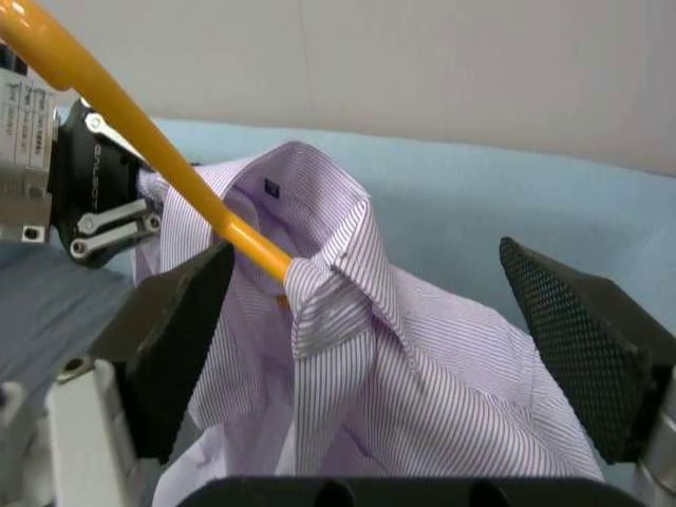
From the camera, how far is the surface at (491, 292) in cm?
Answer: 59.2 centimeters, roughly.
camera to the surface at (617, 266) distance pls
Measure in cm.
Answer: About 49.5 centimeters from the camera.
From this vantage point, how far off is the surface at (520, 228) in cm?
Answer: About 55.1 centimeters from the camera.
